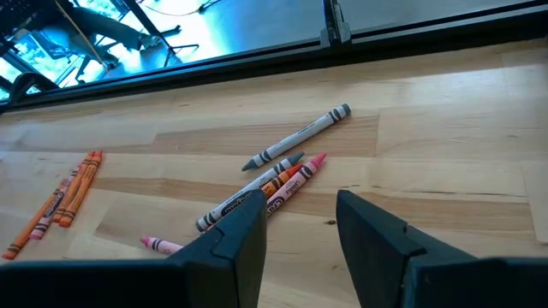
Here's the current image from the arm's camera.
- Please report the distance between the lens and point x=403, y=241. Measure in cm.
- 6.5 cm.
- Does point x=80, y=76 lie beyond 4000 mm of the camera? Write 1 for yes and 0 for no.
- 0
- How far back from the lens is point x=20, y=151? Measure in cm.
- 41.7 cm.
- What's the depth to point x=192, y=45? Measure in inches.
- 101.7 in.
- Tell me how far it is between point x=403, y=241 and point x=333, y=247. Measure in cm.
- 10.0 cm.
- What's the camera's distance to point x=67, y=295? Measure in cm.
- 3.5 cm.
